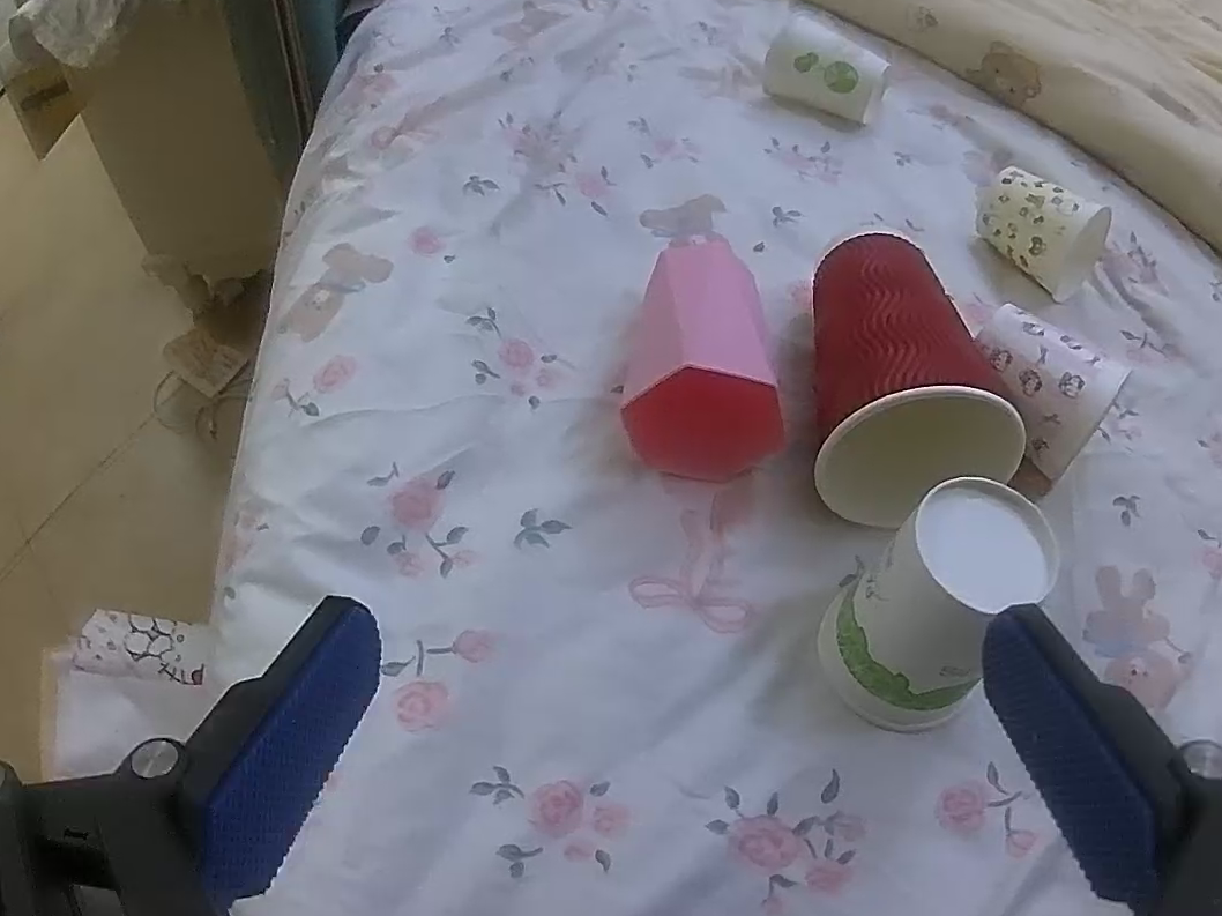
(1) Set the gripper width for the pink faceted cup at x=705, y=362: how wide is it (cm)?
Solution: 5.7 cm
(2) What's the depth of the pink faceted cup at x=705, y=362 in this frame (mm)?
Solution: 259 mm
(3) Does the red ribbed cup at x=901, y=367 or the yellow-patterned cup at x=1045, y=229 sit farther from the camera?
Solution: the yellow-patterned cup
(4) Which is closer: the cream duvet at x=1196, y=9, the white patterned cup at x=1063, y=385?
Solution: the white patterned cup
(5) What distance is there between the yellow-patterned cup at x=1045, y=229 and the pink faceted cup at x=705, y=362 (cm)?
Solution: 25.4 cm
